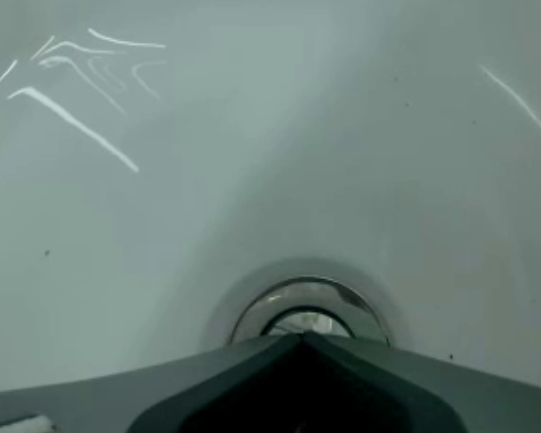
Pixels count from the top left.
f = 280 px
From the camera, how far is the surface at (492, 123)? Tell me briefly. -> Maybe 12 centimeters.
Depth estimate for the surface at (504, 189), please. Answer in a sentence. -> It's 12 centimeters away.
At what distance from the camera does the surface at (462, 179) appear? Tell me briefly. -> 12 centimeters, roughly.
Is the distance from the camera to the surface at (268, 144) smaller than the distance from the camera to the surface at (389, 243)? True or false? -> False
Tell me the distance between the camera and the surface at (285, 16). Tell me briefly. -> About 17 centimeters from the camera.
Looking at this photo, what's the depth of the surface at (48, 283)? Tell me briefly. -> Looks like 18 centimeters.
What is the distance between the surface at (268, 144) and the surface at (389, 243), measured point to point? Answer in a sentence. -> They're about 9 centimeters apart.
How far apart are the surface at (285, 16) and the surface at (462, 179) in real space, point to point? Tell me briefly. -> Best guess: 15 centimeters.
